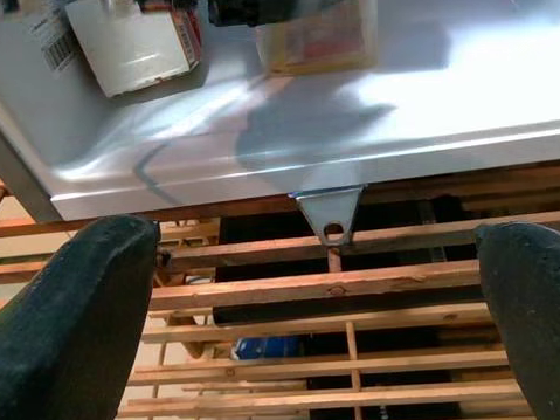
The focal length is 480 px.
The camera is separated from point (6,181) by 288 millimetres.
From the camera, point (364,114) is more distant than point (96,406) by 215 millimetres.
From the viewpoint of this photo, point (325,155) is 278 millimetres away.
